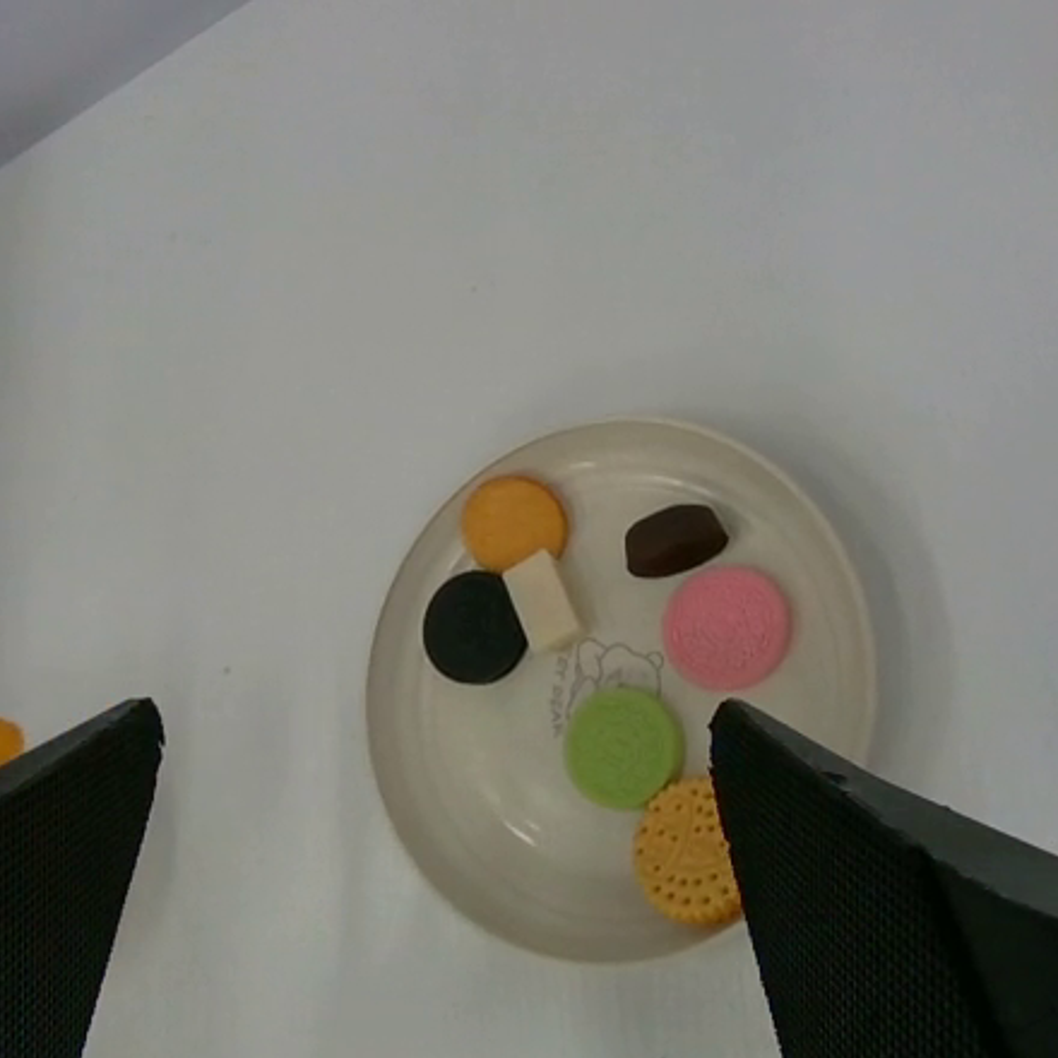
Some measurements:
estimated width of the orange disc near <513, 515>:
4.3 cm
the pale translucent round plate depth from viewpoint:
37.0 cm
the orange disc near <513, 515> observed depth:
37.8 cm
